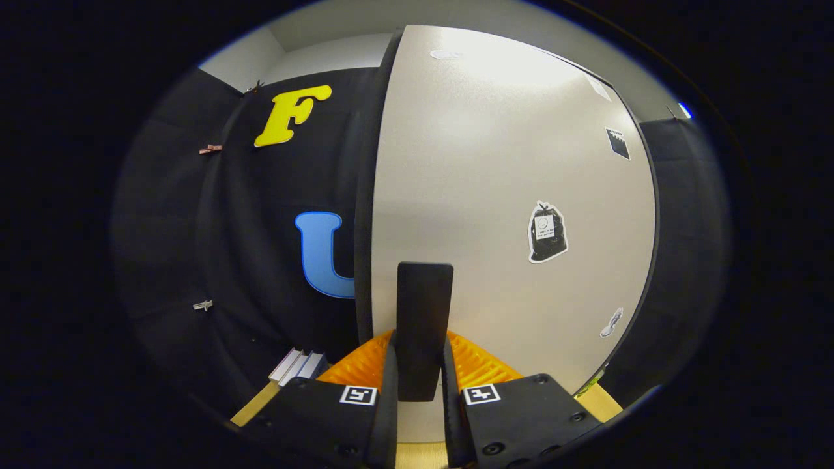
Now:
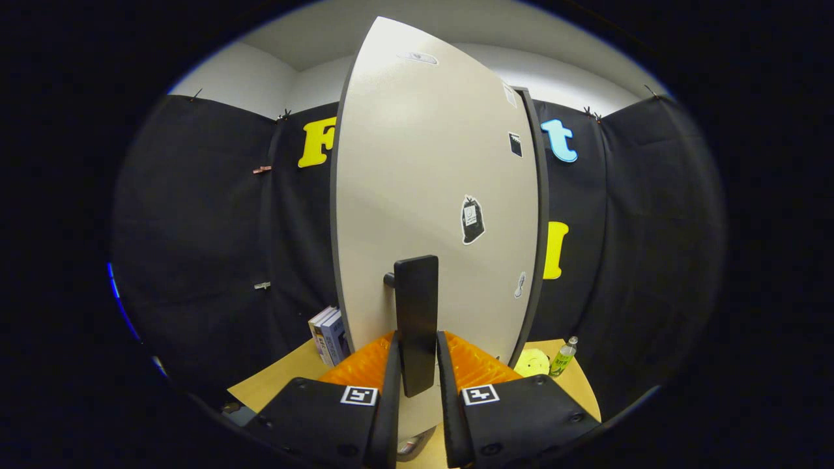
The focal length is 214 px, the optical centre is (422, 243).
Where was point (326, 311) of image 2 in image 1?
[291, 355]
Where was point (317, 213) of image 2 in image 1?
[269, 208]
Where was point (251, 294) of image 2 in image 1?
[190, 315]
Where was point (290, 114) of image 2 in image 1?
[262, 86]
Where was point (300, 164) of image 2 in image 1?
[256, 143]
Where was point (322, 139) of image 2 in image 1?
[292, 111]
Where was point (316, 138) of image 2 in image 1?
[285, 110]
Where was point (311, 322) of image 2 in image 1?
[272, 369]
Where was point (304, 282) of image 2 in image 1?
[252, 300]
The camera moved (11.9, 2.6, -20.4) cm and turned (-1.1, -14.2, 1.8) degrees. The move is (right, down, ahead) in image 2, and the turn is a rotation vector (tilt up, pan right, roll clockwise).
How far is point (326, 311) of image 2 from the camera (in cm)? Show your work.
In image 1: (291, 355)
Lens distortion: too large to triangulate
Depth by eye ≈ 64.4 cm
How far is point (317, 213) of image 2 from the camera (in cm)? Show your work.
In image 1: (269, 208)
Lens distortion: too large to triangulate
Depth by eye ≈ 85.2 cm
